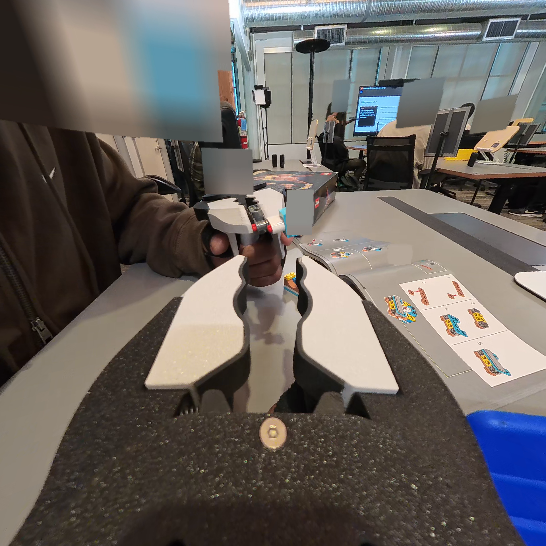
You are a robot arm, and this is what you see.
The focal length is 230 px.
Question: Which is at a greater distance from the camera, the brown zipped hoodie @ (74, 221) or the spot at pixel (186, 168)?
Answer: spot at pixel (186, 168)

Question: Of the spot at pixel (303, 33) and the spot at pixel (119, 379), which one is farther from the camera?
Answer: spot at pixel (303, 33)

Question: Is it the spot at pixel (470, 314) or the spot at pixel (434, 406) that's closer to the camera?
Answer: spot at pixel (434, 406)

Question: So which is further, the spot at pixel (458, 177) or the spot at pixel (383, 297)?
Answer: spot at pixel (458, 177)

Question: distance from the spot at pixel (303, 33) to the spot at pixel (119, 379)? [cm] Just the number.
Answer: 678.7

